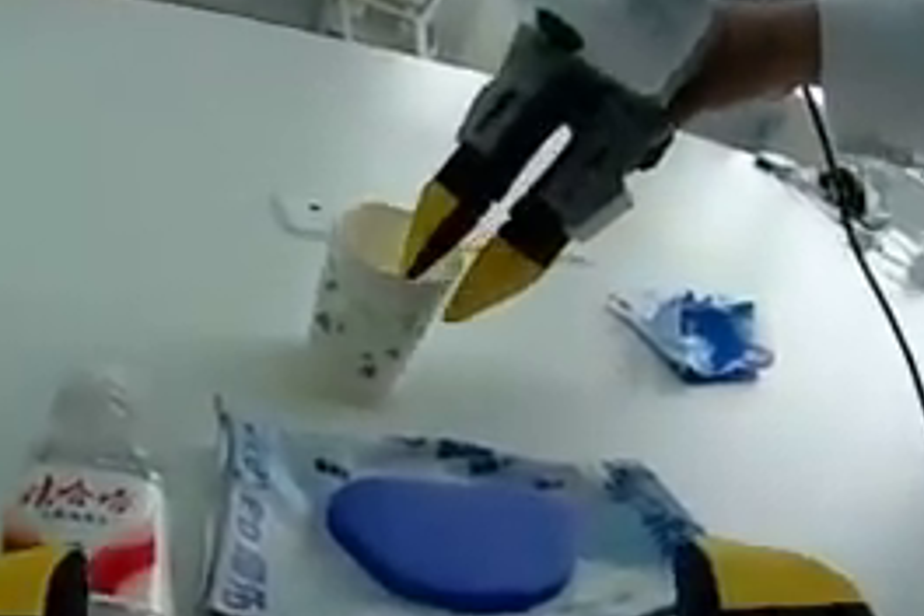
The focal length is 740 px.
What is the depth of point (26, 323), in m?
0.326
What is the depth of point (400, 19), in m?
2.865
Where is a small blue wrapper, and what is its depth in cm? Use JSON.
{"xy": [705, 334], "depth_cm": 55.9}
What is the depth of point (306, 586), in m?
0.242
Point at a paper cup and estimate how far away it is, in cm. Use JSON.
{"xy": [372, 316], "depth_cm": 34.0}
